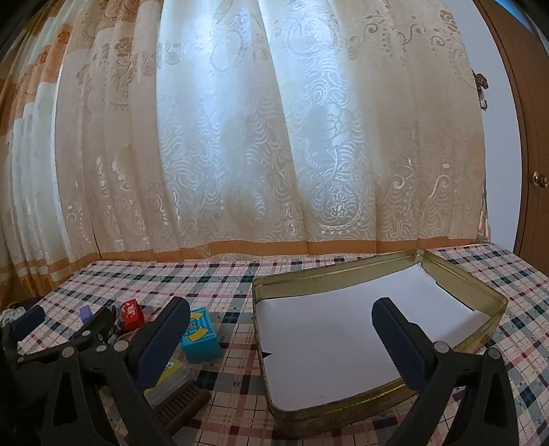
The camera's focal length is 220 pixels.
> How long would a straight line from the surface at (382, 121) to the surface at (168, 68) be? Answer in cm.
45.2 cm
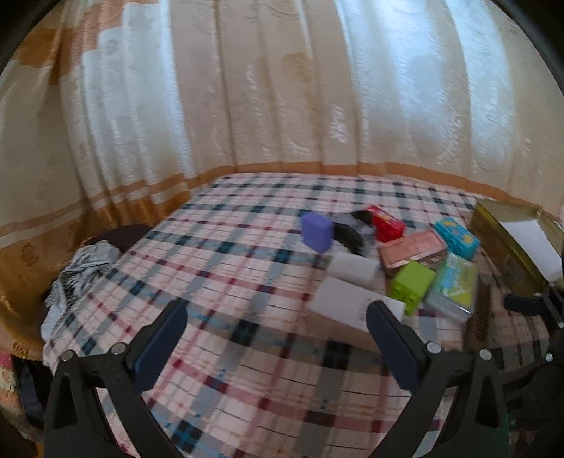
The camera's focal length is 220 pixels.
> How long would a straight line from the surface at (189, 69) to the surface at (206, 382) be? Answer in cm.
59.7 cm
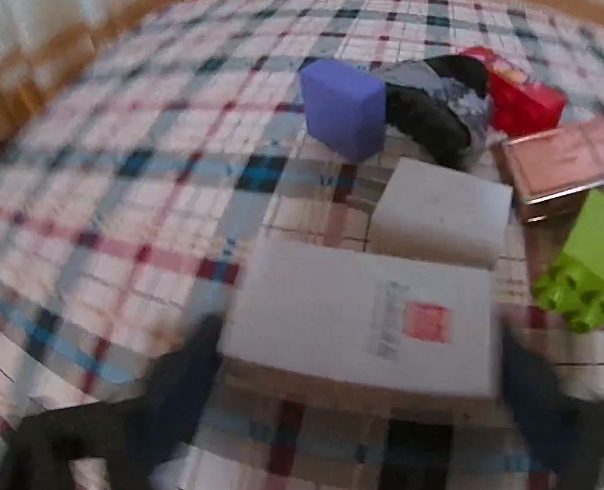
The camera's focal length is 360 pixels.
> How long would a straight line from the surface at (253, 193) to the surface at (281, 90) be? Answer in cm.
8.7 cm
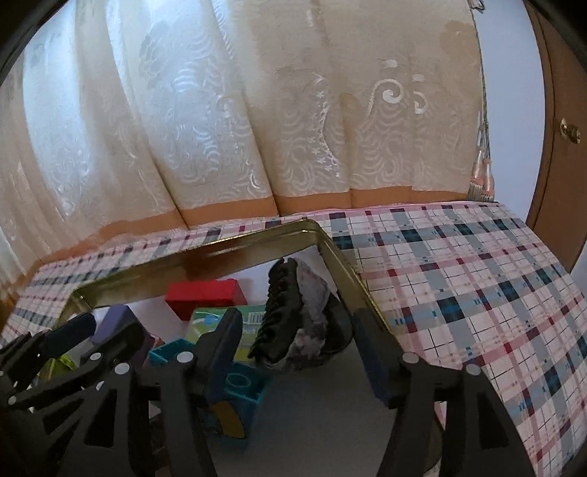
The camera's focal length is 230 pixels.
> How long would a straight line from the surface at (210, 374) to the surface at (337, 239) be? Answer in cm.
21.3 cm
